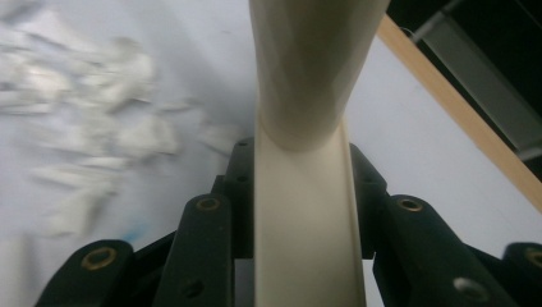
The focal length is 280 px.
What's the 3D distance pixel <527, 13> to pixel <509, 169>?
approx 121.0 cm
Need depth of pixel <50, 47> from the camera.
Its depth is about 13.3 cm.
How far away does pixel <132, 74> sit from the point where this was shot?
Close to 14.5 cm.
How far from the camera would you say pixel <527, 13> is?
Its depth is about 107.8 cm.
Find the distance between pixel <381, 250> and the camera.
It's 7.2 cm away.
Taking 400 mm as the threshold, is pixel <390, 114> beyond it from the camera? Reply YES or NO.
NO
